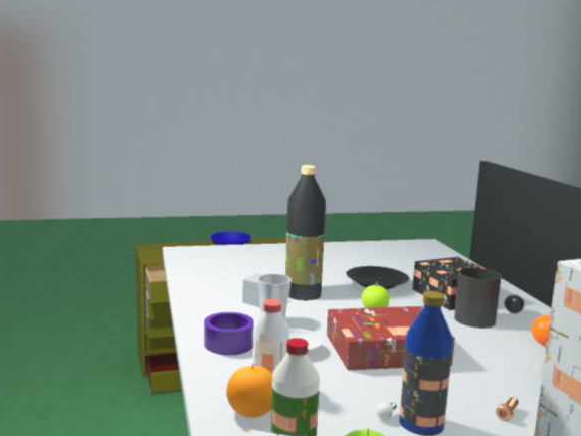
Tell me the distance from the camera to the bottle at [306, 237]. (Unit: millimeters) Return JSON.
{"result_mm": 1461}
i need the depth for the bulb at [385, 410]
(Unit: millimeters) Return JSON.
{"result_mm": 1000}
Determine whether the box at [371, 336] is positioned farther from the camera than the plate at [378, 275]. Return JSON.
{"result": false}
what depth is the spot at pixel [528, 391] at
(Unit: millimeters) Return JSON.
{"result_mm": 1126}
